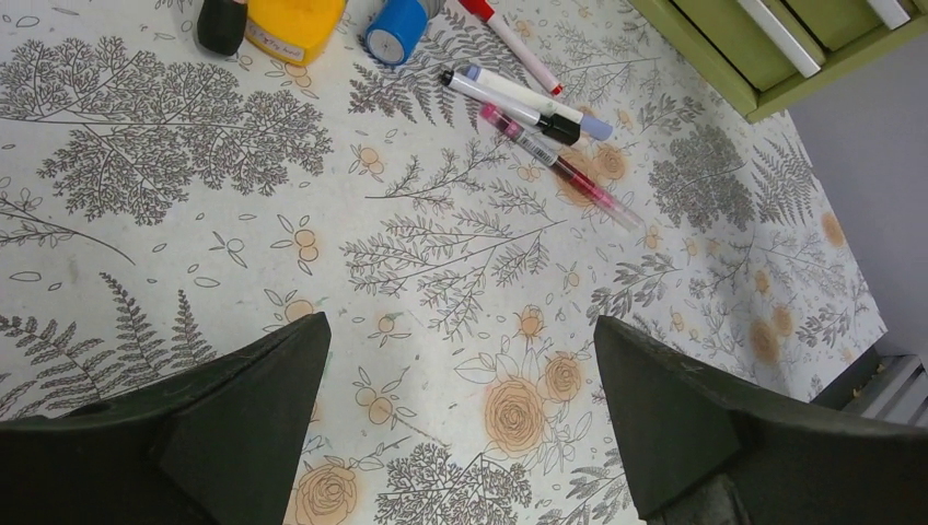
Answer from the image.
Give me the side offset to the silver drawer handle at (x=768, y=22), measured from the fingertips. No need to be exact. Tell me briefly.
Estimate: 10 inches right.
How deep is the red pen at (x=607, y=202) relative to the fingertips, in the gripper's pointing direction? No need to be exact. Tell me briefly.
It's 7 inches.
What's the remaining forward stroke to the silver drawer handle at (x=768, y=22)? No need to be exact. Tell me briefly.
14 inches in the pointing direction.
how much to nudge the hand left or right for the red pen at (x=607, y=202)
No need to be exact. Tell me briefly.
4 inches right, more or less.
